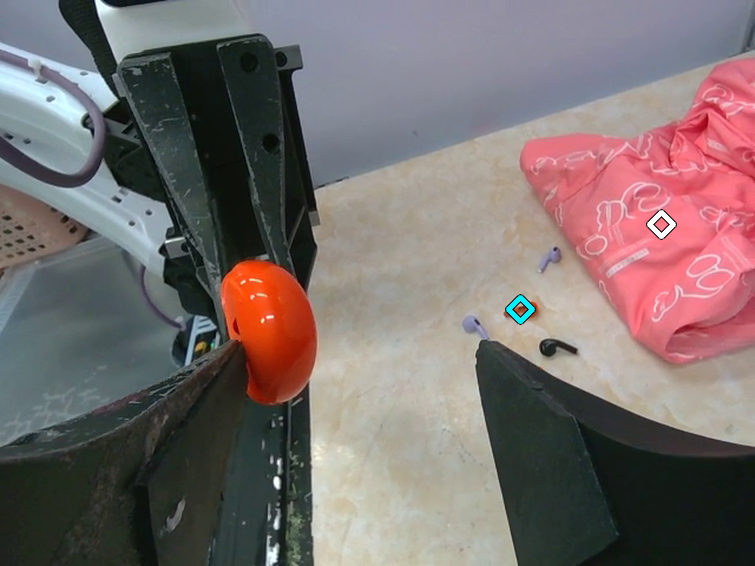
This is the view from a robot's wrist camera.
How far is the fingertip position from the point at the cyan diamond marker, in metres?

0.341 m

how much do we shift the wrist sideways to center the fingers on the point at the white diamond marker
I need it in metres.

0.249 m to the right

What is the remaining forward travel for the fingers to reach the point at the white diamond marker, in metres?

0.213 m

